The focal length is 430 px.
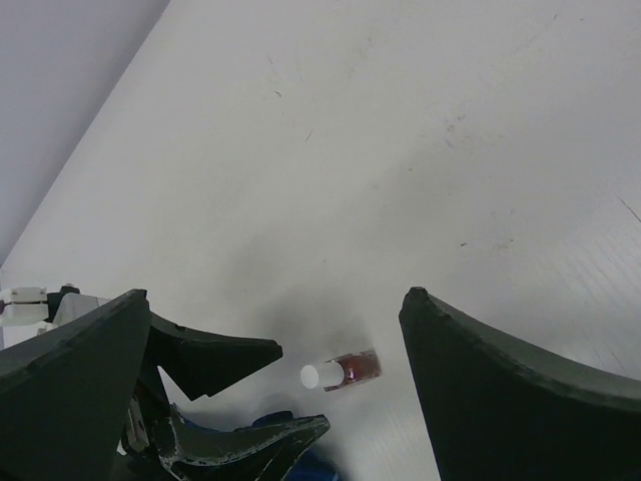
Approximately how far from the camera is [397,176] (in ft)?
1.119

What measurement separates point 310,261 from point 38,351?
0.300m

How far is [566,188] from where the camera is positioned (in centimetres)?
27.4

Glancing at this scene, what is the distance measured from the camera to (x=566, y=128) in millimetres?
278

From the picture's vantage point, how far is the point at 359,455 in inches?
13.00

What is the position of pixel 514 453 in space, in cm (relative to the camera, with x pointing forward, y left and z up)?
(8.2, -3.5, -3.9)

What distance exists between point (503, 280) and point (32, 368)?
10.72 inches

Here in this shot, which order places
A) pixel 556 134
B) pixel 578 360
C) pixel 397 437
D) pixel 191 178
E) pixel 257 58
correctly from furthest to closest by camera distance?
pixel 191 178 > pixel 257 58 > pixel 397 437 > pixel 556 134 > pixel 578 360

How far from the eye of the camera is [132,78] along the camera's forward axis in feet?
2.053

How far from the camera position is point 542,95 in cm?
28.8

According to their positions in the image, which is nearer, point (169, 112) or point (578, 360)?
point (578, 360)

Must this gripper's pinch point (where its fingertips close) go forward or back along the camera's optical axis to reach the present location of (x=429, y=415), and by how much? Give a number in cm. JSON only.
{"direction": "back", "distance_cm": 2.2}

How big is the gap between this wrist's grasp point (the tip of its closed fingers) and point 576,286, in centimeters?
20.1

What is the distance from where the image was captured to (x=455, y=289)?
0.305 m

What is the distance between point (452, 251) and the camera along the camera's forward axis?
309mm

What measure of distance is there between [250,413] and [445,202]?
25.7 centimetres

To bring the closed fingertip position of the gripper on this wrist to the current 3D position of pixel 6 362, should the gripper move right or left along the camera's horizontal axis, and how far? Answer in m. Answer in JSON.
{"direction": "left", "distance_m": 0.045}

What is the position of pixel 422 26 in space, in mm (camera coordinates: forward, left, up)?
(344, -78, 166)

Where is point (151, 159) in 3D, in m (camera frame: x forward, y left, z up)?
(0.562, 0.227, 0.108)

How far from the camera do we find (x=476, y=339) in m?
0.100

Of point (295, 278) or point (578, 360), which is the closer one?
point (578, 360)

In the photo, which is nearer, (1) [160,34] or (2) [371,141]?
(2) [371,141]

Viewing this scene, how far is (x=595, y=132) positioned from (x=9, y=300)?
0.327 m

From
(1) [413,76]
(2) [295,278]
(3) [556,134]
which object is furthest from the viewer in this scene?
(2) [295,278]

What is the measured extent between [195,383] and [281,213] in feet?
0.566

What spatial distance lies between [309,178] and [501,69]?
16.9 cm

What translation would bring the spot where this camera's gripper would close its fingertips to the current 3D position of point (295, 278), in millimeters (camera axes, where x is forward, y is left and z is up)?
(239, 7, -15)
